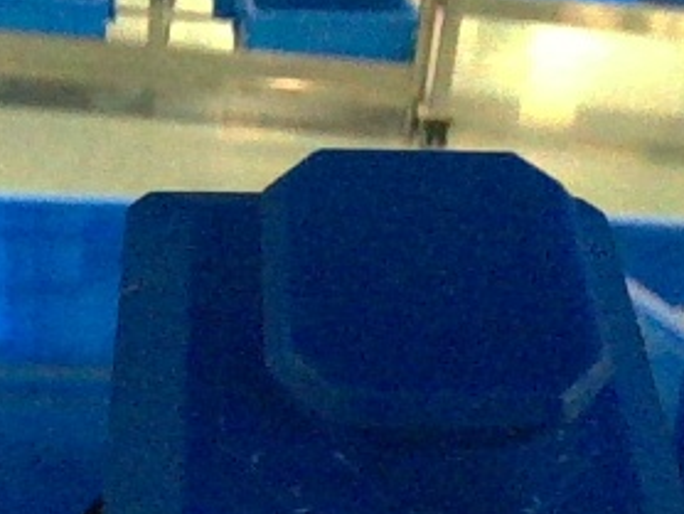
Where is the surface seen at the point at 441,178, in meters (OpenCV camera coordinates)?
(0.007, -0.006, 0.075)

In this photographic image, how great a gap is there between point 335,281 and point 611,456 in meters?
0.022

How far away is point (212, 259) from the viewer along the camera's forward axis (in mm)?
74

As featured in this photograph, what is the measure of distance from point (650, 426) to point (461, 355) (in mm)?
15

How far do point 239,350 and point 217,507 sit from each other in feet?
0.038

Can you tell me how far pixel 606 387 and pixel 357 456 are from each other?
0.058 ft

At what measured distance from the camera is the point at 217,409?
0.065m

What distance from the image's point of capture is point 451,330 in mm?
66

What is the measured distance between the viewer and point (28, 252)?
83.7 cm

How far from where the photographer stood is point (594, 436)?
6.8cm

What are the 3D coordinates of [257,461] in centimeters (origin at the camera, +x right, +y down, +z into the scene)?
(-0.5, 1.3, 6.4)

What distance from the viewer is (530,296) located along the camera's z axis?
0.069 metres

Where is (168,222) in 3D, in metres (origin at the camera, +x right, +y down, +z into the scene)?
(-0.014, -0.003, 0.077)

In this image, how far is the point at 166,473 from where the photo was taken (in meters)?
0.063

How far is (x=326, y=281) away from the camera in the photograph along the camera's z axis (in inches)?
2.64

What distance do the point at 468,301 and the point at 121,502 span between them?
1.05 inches

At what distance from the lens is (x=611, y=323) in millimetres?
69
